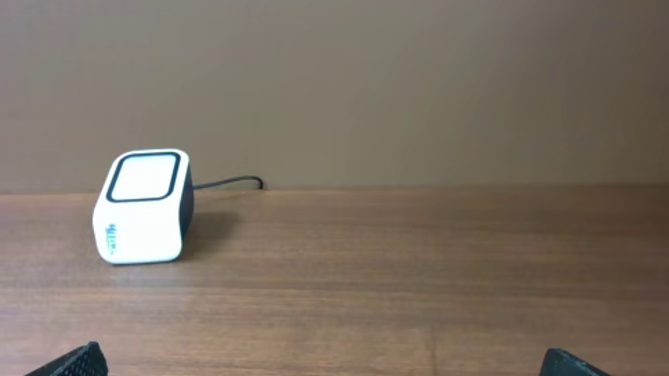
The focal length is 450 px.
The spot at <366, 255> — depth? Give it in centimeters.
about 47.5 cm

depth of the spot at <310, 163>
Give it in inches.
about 24.6 in

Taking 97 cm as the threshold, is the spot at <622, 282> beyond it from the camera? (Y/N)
N

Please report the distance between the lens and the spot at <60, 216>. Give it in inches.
about 22.8 in

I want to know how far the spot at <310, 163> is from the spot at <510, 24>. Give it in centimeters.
about 30.3 cm

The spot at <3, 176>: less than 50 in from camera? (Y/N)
Y

